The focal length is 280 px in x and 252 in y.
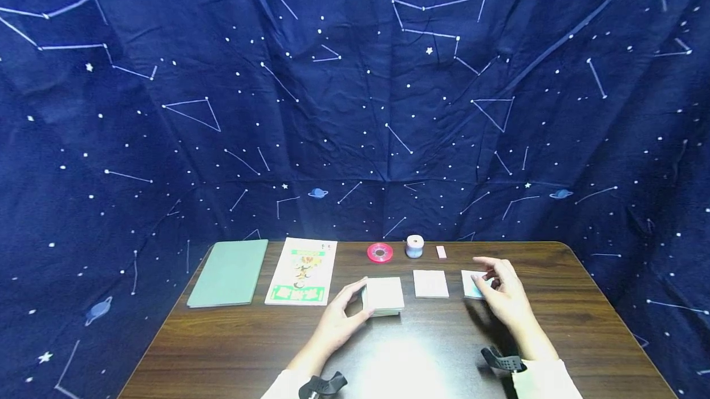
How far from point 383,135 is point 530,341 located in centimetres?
51.6

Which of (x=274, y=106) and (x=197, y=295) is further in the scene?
(x=197, y=295)

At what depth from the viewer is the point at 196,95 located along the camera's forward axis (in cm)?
55.8

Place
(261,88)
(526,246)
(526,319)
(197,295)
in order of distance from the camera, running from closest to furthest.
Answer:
(526,319)
(261,88)
(197,295)
(526,246)

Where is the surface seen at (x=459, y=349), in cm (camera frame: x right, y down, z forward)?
(21.2, 33.9, 55.6)

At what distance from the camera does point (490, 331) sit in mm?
585

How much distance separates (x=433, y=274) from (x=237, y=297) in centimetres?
47.8

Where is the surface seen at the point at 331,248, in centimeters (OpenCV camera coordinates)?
(-6.7, 15.2, 78.1)

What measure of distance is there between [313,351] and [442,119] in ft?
1.86

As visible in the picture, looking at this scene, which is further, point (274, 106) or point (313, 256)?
point (313, 256)

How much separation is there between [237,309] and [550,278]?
0.77m

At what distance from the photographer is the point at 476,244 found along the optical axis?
77.0 centimetres

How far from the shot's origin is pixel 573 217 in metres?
0.73

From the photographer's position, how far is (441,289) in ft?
2.16

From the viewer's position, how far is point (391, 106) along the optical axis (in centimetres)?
58.5

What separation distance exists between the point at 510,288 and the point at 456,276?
17.9cm

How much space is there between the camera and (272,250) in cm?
78.6

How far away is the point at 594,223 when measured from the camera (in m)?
0.71

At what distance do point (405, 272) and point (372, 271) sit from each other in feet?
0.28

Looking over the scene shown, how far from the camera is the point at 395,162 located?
0.66 meters

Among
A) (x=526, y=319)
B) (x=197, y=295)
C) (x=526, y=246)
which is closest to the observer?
(x=526, y=319)

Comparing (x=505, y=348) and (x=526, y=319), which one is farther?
(x=505, y=348)

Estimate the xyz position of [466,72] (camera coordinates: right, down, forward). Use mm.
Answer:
(215, -271, 534)
